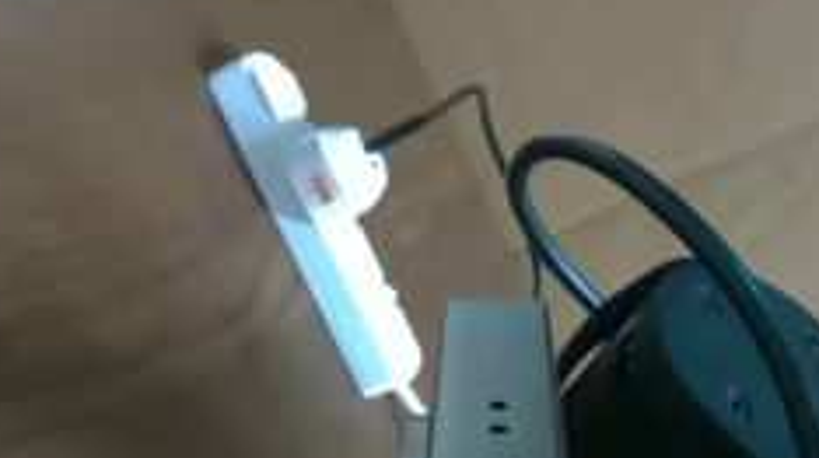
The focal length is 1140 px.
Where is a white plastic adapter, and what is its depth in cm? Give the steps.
Position in the image: (320, 180)
Endpoints: (257, 53), (418, 368)
Span in pixels = √((418 - 257)² + (368 - 53)²) = 354 px
Physical span ≈ 20.4 cm
Distance = focal length · physical span / span in pixels = 1140 · 20.4 / 354 = 65.7 cm
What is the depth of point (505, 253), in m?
1.07
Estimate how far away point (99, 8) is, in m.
0.56
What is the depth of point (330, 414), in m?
0.61
